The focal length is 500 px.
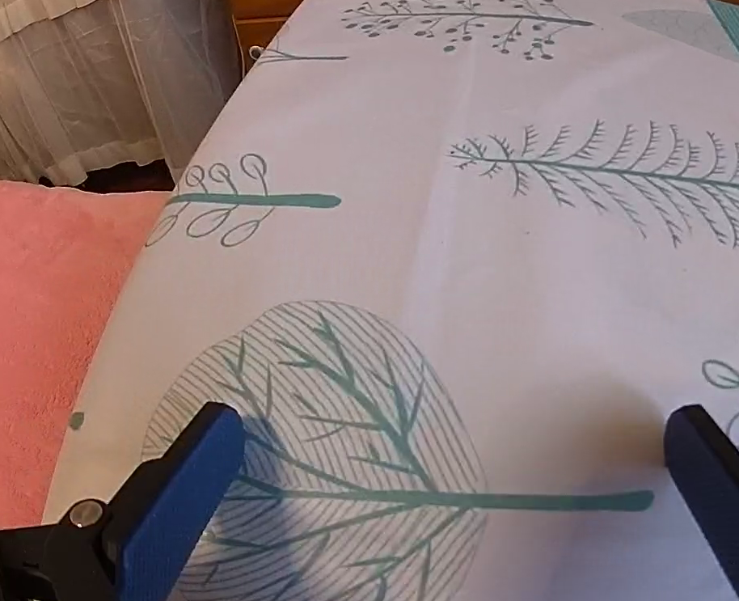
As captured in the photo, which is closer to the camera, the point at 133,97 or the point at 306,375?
the point at 306,375

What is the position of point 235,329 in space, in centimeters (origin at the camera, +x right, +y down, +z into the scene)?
(-3.8, 0.9, 13.5)

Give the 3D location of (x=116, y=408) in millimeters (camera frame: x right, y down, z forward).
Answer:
(-74, 32, 126)

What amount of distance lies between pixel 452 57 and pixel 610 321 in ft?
0.449

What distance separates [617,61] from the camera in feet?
0.592

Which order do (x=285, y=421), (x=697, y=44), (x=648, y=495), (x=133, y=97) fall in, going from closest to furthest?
(x=648, y=495)
(x=285, y=421)
(x=697, y=44)
(x=133, y=97)

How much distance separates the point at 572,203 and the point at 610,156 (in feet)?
0.096

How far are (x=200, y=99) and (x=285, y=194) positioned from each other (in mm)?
945

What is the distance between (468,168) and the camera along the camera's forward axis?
155mm

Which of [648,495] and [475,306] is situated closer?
[648,495]

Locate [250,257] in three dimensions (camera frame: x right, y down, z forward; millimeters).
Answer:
(-37, -13, 148)

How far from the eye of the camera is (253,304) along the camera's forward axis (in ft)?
0.455

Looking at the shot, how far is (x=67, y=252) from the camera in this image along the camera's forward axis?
1.092ft

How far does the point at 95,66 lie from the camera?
0.846 meters

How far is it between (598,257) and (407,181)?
6.5 centimetres

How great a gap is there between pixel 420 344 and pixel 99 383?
0.097 meters

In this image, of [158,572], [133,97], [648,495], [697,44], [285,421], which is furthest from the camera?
[133,97]

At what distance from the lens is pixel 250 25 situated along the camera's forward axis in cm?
81.6

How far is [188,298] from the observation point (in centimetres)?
14.3

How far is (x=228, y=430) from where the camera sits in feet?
0.352

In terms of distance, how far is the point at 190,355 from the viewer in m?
0.133

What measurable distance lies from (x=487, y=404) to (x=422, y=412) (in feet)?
0.051

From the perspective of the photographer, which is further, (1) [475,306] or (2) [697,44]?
(2) [697,44]
